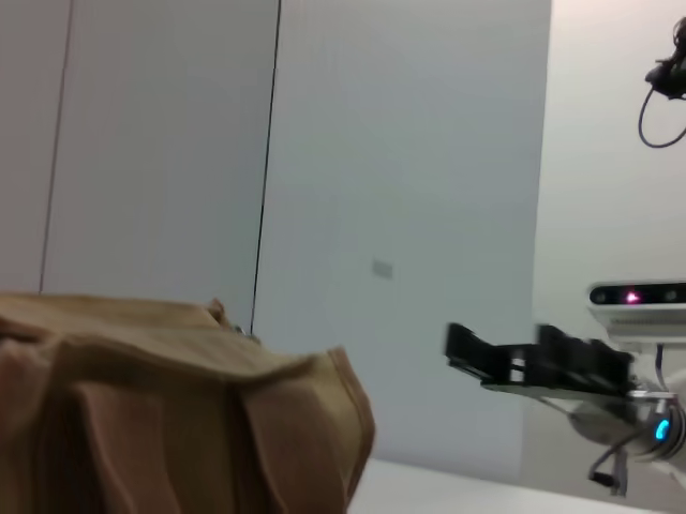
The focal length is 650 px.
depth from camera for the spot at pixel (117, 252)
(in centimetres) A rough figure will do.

70 cm

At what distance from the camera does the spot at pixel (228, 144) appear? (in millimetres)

870 mm

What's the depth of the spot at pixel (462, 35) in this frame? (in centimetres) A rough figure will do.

93 cm

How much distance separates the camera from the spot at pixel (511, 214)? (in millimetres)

947 mm

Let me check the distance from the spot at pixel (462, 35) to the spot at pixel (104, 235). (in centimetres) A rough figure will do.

57 cm

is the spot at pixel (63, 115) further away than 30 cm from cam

yes

